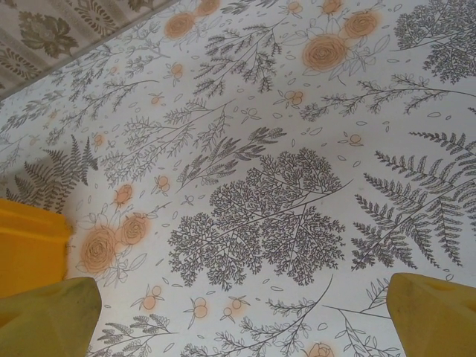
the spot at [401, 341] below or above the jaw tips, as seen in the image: below
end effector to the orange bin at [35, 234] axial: 0.133m
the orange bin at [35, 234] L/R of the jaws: left
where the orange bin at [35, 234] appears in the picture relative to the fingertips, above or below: above
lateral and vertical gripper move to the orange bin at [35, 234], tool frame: left by 0.175m and down by 0.075m
